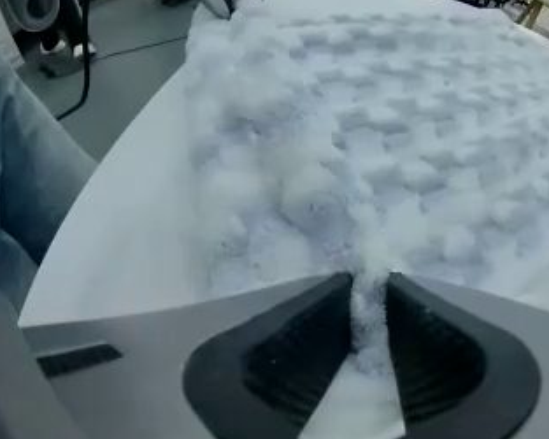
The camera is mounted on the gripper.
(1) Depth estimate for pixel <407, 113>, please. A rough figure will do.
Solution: 0.18 metres
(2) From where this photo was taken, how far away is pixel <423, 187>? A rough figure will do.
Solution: 0.15 metres
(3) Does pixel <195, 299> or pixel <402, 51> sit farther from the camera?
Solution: pixel <402, 51>
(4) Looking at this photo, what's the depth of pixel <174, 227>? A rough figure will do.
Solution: 0.17 metres
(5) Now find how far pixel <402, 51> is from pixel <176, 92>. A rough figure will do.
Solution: 0.22 metres
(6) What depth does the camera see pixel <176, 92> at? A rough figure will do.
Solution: 0.22 metres
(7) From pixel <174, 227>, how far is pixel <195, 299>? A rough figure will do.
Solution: 0.04 metres
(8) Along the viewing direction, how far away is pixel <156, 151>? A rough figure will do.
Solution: 0.19 metres
